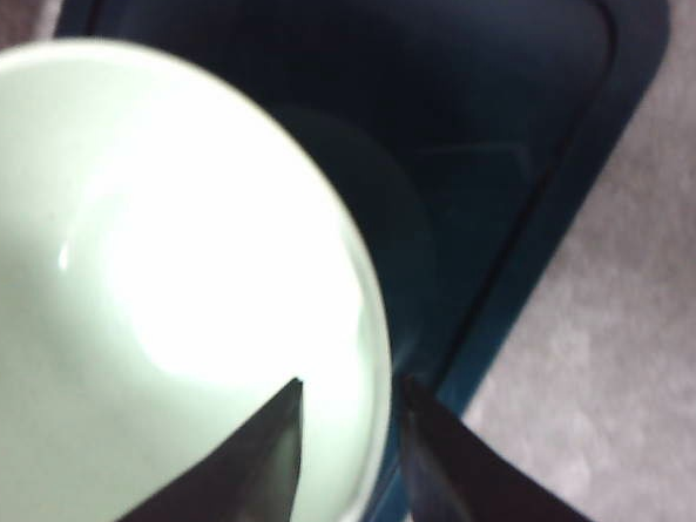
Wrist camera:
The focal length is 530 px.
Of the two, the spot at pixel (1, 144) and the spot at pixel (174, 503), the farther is the spot at pixel (1, 144).
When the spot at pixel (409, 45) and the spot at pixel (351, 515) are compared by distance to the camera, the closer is the spot at pixel (351, 515).
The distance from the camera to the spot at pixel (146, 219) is 16.3 centimetres.
